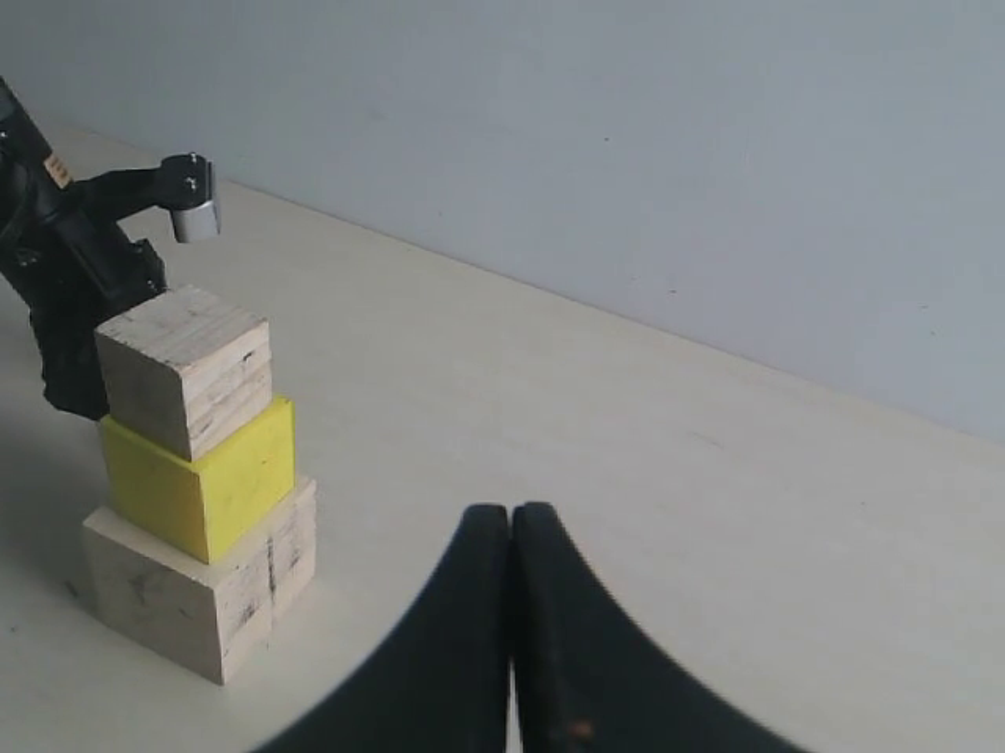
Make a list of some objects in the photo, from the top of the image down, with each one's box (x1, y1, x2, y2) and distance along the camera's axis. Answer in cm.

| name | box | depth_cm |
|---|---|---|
| wooden block | [96, 286, 272, 460] | 30.9 |
| yellow block | [102, 397, 295, 563] | 34.4 |
| wooden block | [83, 478, 316, 684] | 37.2 |

